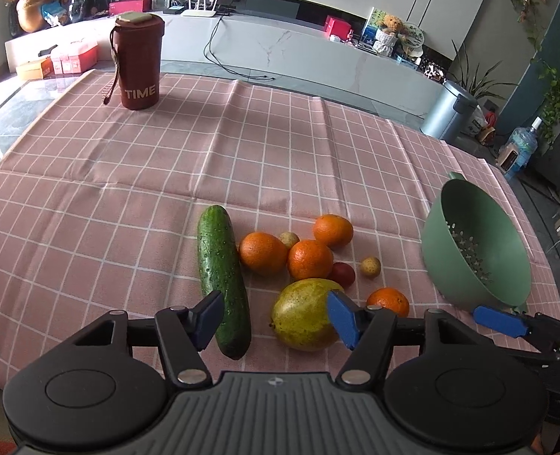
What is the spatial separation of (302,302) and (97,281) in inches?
7.63

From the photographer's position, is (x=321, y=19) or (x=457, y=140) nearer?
(x=321, y=19)

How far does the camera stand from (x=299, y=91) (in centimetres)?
142.3

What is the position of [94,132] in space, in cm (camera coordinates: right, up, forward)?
(-28.4, 14.7, 34.2)

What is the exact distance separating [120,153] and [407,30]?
190.4 cm

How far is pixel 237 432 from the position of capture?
43 mm

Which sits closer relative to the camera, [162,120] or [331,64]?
[162,120]

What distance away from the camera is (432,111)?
144.2cm

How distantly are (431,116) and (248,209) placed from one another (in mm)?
1645

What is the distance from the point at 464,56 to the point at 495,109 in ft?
2.171

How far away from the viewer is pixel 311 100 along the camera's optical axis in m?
0.529

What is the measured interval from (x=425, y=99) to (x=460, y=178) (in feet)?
5.465

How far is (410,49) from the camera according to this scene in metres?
1.434

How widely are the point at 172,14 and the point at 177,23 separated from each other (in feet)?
0.333

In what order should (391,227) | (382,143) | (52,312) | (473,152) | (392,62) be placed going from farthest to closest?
(473,152) → (392,62) → (382,143) → (391,227) → (52,312)

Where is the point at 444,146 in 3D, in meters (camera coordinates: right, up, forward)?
(0.408, 0.201, 0.582)

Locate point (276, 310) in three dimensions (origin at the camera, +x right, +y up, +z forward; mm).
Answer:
(-3, -66, 217)

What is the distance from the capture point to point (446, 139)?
4.735 feet

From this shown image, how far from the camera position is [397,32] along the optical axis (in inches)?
53.17

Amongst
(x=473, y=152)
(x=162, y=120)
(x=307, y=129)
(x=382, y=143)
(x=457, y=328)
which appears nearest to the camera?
(x=457, y=328)

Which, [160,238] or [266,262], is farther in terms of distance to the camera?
[160,238]

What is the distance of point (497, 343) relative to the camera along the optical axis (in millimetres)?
283

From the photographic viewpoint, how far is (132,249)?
254mm
